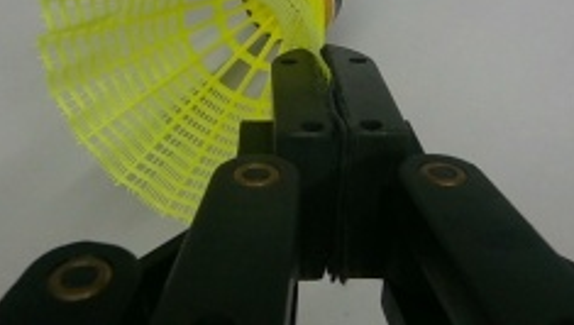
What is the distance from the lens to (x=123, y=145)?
14.4 cm

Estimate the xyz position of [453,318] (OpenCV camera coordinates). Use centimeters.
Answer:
(1.9, 1.8, 6.4)

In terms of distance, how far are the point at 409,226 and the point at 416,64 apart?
99mm

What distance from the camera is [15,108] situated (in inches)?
6.00

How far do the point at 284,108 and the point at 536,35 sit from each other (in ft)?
0.38

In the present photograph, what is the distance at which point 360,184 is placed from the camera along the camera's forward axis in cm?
8.7

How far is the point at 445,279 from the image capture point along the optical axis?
6.6cm

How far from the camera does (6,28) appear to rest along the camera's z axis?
0.501 ft

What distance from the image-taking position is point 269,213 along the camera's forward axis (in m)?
0.07

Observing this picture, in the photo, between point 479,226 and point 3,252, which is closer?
point 479,226

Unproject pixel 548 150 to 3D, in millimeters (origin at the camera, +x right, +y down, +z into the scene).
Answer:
(83, -4, 169)

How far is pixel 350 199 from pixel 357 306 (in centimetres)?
8.3

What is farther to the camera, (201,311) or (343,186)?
(343,186)

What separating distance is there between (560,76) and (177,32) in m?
0.12

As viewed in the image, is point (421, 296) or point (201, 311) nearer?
point (201, 311)

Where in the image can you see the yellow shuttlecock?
(167, 64)

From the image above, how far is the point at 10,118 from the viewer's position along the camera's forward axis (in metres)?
0.15

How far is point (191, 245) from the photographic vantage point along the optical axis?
65 millimetres
